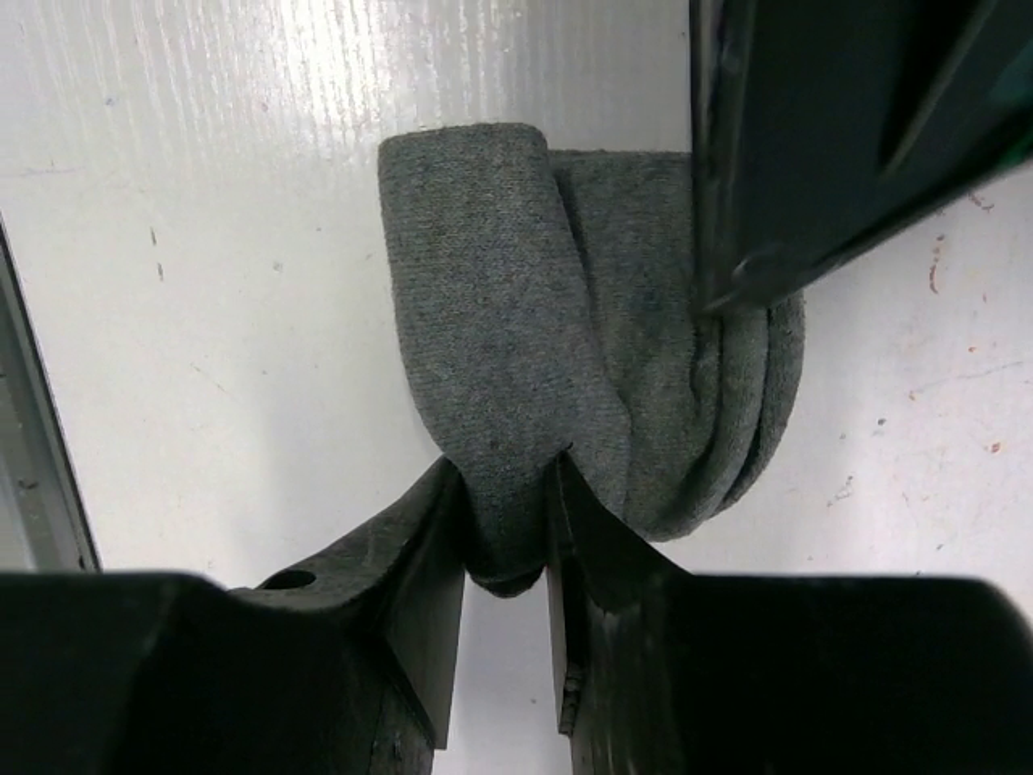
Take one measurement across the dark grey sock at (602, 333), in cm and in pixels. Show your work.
True span ~ 9.3 cm
Edge pixels: (537, 131), (668, 536)
Span in the image = sqrt((668 - 537)**2 + (536 - 131)**2) = 426 px
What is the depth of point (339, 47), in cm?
13.5
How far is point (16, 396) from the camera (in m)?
0.154
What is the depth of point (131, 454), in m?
0.158
